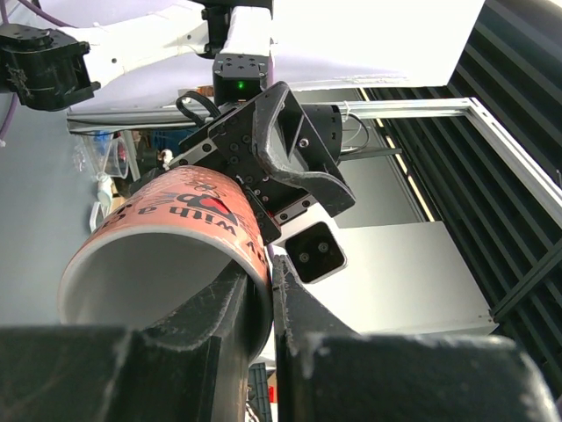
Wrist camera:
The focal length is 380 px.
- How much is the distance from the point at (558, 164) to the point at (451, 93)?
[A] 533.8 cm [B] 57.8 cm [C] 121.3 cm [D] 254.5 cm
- [C] 121.3 cm
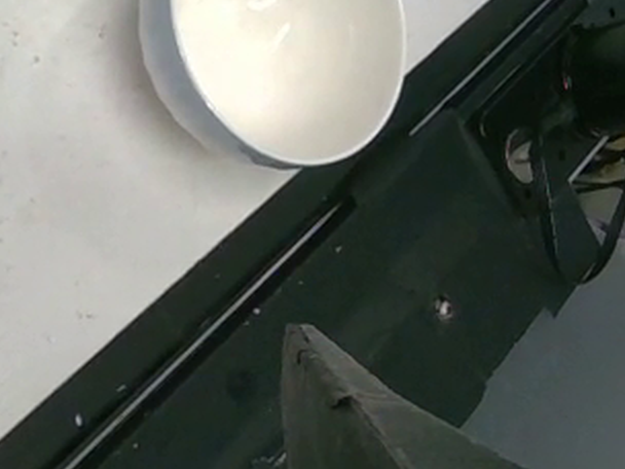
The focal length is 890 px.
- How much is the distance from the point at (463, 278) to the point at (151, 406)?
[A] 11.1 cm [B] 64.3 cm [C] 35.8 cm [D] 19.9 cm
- [D] 19.9 cm
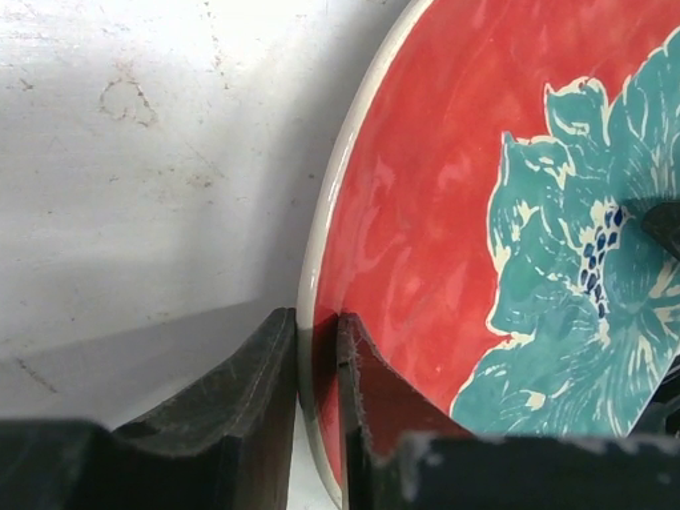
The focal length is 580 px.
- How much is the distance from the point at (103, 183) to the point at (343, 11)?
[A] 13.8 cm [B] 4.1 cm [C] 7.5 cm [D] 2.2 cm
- [C] 7.5 cm
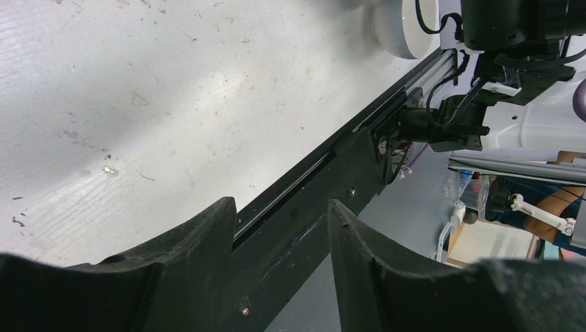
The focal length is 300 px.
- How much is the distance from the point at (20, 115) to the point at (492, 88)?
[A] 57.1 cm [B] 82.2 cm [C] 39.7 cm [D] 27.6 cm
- [C] 39.7 cm
